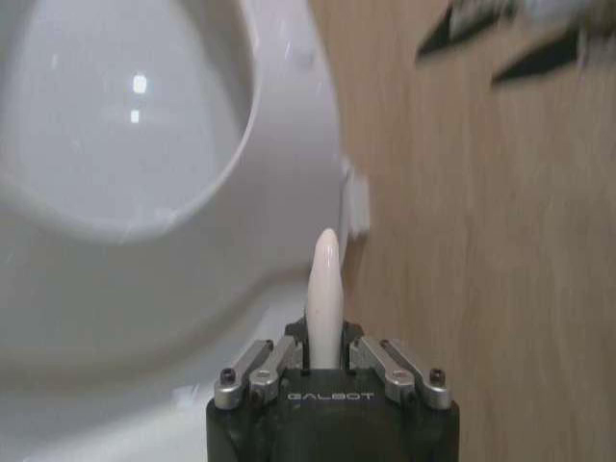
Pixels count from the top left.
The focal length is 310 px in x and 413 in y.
farthest of the point at (x=113, y=169) and the point at (x=24, y=266):
The point at (x=113, y=169)
sensor-to-point at (x=285, y=197) distance:
0.27 metres
more distant of the point at (x=325, y=199) / the point at (x=583, y=144):
The point at (x=583, y=144)
viewer distance to the point at (x=243, y=310):
0.26 metres
the point at (x=52, y=328) distance from viewpoint:
0.18 metres
the point at (x=52, y=328)–the point at (x=583, y=144) distance:
0.55 metres
spatial distance the point at (x=243, y=310) to the point at (x=24, y=266):
0.14 metres
